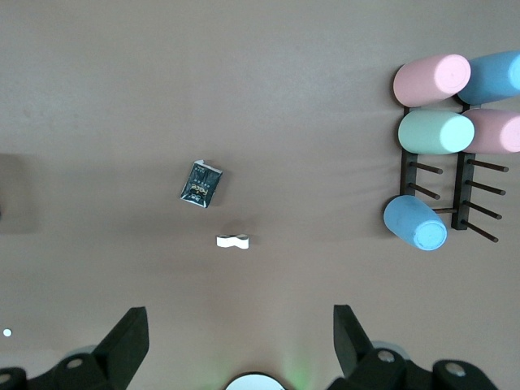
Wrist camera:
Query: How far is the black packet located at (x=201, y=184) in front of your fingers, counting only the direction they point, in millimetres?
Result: 424 millimetres.
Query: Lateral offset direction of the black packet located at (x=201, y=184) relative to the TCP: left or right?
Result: Left.
